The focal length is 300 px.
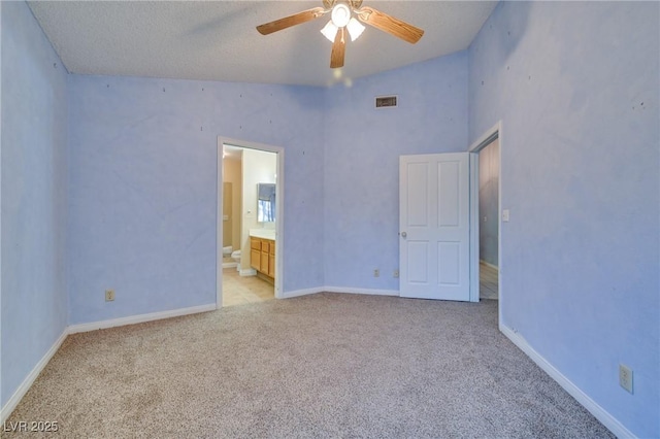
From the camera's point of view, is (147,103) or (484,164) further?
(484,164)

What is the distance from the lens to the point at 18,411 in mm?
1728

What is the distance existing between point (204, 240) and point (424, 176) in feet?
9.41

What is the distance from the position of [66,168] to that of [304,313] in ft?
9.05

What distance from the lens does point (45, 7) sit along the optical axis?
2168mm

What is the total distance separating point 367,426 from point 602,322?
137cm

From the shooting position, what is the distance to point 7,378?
173cm

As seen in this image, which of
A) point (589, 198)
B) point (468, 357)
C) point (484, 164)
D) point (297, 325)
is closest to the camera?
point (589, 198)

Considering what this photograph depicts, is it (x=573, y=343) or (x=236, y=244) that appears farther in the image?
(x=236, y=244)

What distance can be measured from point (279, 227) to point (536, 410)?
3142 millimetres

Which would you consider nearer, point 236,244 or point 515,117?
point 515,117

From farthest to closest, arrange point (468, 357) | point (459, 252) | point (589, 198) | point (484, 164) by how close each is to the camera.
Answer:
point (484, 164), point (459, 252), point (468, 357), point (589, 198)

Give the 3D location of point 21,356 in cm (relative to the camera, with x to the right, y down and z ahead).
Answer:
(-193, 86, 191)

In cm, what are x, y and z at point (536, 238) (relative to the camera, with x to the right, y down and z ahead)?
(157, 14, 231)

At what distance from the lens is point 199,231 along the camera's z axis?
355cm

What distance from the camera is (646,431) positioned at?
4.52 feet

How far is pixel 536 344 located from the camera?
230cm

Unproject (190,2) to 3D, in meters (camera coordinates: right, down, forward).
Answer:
(-1.06, -1.65, 2.32)

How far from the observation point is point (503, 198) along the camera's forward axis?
2859 mm

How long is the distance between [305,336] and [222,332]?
2.68 feet

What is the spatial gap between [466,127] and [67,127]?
4.40 m

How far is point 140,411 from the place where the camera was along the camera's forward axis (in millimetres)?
1722

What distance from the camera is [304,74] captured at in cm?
381
